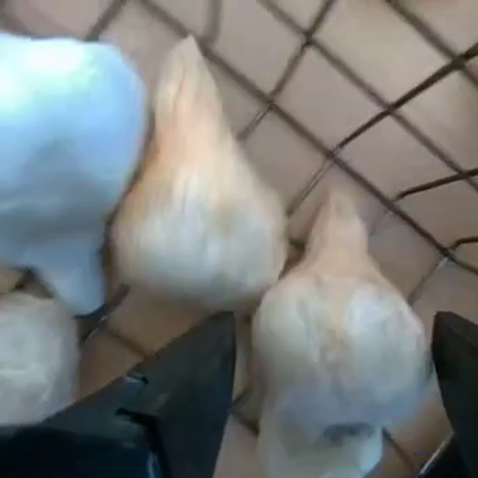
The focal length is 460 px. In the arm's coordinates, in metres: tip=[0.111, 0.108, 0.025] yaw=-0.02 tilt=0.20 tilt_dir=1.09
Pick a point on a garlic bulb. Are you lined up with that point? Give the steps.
Garlic bulb: at (335, 350)
Going straight down, the gripper lands at: (346, 330)
Offset right in the picture ≈ -0.006 m
Offset up in the picture ≈ 0.003 m
Picture right, in the arm's axes = (cos(yaw), sin(yaw)) = (cos(-0.02), sin(-0.02)) = (1.000, -0.020)
Picture up, in the arm's axes = (-sin(yaw), cos(yaw)) = (0.020, 1.000)
Move = offset right × picture right + offset up × picture up = -0.006 × (1.000, -0.020) + 0.003 × (0.020, 1.000) = (-0.006, 0.003) m
New position = tip + move = (0.111, 0.108) + (-0.006, 0.003) = (0.105, 0.111) m
Distance to move = √((-0.006)² + 0.003²) = 0.007 m
Lined up (within 0.02 m)? 0.007 < 0.02, so yes
